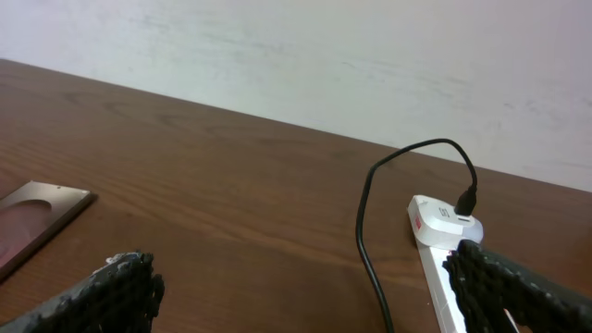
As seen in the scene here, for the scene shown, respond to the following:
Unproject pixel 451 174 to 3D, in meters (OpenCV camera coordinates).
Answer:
(0.288, 0.017, 0.542)

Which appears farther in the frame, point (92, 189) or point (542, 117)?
point (542, 117)

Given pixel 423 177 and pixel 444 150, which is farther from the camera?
pixel 444 150

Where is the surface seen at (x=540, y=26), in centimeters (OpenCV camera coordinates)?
(39.6, -22.2, 47.6)

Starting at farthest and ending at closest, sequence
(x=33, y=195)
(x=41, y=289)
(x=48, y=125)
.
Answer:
(x=48, y=125) → (x=33, y=195) → (x=41, y=289)

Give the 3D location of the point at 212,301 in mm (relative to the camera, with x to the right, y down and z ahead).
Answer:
(-70, 119, 260)

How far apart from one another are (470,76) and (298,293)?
1.584 feet

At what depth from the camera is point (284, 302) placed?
27.0cm

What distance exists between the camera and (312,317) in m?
0.261

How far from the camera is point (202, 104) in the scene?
638mm

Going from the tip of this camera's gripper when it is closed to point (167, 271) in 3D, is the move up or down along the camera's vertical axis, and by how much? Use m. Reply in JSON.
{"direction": "down", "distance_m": 0.065}

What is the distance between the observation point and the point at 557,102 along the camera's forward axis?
0.522 m

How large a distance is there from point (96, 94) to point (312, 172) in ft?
1.522

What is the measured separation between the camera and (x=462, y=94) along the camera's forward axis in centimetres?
54.3

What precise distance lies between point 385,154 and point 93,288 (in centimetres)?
54.5

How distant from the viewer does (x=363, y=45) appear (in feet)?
1.755

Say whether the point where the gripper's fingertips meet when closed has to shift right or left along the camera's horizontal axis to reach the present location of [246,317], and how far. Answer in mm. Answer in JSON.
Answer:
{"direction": "left", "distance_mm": 39}

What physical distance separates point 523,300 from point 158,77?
0.691 meters

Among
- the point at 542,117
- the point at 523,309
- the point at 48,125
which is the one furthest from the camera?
the point at 542,117

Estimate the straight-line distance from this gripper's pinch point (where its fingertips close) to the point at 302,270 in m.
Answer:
0.222

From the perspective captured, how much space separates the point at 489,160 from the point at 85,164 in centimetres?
69.3

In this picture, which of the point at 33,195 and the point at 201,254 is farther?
the point at 33,195

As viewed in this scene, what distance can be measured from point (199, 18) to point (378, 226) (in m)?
0.489

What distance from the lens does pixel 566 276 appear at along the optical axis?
0.360m

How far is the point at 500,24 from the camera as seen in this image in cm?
48.4

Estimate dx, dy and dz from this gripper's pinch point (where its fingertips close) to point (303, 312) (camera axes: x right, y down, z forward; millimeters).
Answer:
(10, 96, 170)

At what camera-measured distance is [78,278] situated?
257mm
